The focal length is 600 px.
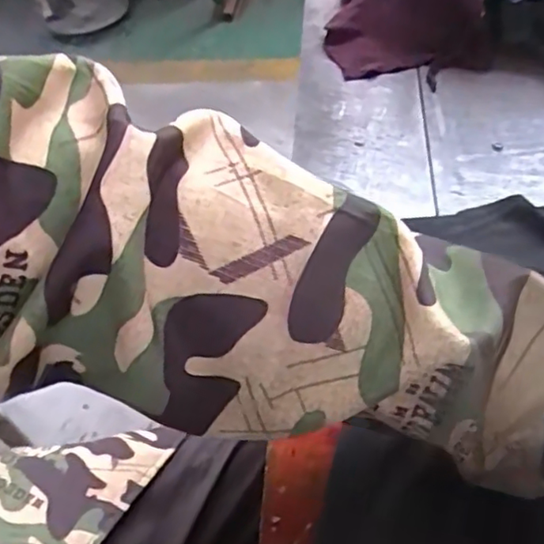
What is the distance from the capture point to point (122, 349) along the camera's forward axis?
0.21 m

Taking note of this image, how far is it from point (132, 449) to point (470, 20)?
1.508ft

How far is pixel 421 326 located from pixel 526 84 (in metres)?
0.38

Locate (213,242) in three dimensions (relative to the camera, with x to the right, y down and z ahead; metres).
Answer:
(-0.019, -0.010, 0.204)

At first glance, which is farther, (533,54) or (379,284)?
(533,54)

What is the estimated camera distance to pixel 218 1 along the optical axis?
1794 mm

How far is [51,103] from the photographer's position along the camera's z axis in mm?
205

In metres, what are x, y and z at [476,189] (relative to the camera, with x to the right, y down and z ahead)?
(0.151, -0.061, 0.432)

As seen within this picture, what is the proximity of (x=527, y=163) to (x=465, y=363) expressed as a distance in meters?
0.29

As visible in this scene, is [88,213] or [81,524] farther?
[81,524]

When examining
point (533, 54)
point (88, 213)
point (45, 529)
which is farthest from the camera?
point (533, 54)

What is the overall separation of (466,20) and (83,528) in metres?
0.51

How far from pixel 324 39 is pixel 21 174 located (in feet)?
1.43

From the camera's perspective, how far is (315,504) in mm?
294

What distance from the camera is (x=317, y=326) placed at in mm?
213

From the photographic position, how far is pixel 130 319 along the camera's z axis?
0.651ft

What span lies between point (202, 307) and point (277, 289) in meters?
0.03

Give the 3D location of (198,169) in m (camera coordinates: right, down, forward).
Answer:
(-0.024, -0.035, 0.212)

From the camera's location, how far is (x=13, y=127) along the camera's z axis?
19.2 cm

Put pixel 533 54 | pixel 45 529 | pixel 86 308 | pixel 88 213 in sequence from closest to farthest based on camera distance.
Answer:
pixel 88 213
pixel 86 308
pixel 45 529
pixel 533 54

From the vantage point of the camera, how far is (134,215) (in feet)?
0.61

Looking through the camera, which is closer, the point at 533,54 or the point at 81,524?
the point at 81,524

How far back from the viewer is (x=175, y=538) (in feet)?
1.55
